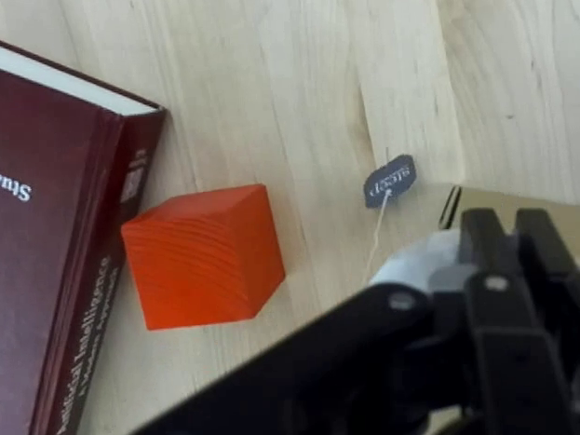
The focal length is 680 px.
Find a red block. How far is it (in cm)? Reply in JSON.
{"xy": [201, 241], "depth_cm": 29.5}
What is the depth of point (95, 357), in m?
0.37
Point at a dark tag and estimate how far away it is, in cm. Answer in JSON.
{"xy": [392, 178], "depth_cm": 32.6}
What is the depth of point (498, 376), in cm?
9.3
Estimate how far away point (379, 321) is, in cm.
11.3
